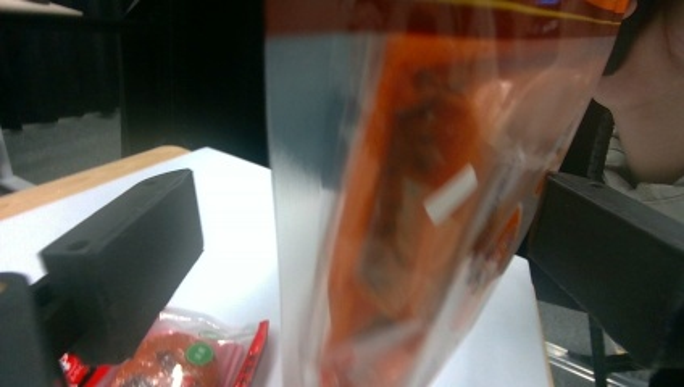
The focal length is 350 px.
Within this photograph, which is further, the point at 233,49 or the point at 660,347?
the point at 233,49

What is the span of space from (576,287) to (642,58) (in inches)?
9.01

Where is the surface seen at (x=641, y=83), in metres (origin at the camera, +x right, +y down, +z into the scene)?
(0.202, -0.075, 0.235)

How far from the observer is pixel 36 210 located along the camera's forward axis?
35.4cm

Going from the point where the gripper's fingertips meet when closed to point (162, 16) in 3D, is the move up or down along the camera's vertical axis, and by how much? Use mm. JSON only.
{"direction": "up", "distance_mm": 589}

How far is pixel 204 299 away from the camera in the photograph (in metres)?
0.296

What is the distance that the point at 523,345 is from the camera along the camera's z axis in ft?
1.046

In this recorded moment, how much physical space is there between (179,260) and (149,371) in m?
0.173

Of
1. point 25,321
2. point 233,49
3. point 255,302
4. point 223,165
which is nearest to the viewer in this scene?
point 25,321

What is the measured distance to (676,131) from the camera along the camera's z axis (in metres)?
0.252

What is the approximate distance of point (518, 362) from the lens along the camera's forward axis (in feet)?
0.985

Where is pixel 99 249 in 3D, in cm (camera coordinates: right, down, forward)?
(-4.2, 1.0, 6.1)

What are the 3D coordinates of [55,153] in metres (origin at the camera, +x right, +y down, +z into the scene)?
(-1.414, -0.197, 1.715)

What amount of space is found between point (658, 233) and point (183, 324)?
0.279 metres

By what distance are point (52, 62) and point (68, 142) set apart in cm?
43.5

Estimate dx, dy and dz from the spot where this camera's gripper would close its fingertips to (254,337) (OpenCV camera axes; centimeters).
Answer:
(-7.6, 10.6, 15.1)

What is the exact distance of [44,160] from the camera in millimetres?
1645

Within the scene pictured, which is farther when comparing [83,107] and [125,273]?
[83,107]

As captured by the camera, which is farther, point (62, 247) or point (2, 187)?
point (2, 187)

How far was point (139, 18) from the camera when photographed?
1.155 meters

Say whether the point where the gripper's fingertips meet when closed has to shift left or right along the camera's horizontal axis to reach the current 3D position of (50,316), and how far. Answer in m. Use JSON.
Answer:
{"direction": "left", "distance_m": 0.058}

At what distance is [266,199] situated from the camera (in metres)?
0.461

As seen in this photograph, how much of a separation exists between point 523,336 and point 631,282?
0.308 m

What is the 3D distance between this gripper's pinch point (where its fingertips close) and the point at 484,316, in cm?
29.1

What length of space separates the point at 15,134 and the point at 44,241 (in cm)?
207.5

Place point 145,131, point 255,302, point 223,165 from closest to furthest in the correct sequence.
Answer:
1. point 255,302
2. point 223,165
3. point 145,131

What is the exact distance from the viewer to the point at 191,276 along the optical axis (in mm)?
317
